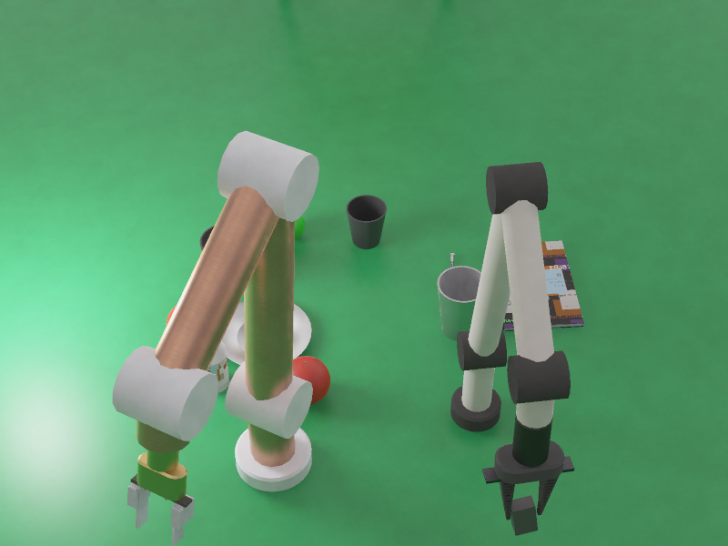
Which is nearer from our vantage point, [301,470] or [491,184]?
[491,184]

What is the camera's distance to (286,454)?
2093mm

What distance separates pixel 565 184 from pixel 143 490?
1.171 meters

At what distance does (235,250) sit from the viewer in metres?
1.707

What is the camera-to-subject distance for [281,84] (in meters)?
2.844

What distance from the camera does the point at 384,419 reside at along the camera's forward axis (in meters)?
2.212

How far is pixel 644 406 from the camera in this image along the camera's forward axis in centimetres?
223.3

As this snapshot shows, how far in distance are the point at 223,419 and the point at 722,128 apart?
1.234m

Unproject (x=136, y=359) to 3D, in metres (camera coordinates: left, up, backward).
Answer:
(0.291, -0.111, -1.694)

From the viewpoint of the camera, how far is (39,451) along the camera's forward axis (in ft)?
7.104

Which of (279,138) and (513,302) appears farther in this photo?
(279,138)

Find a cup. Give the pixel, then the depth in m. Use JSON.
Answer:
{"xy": [457, 298], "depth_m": 2.347}

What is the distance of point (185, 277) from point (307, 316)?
0.254 m

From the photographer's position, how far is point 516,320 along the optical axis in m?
1.709

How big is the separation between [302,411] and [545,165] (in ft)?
2.899

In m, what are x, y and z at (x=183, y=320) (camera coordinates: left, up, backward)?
(0.231, -0.061, -1.696)

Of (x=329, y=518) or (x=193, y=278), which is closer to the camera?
(x=193, y=278)

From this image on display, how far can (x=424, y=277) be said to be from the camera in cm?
244.4
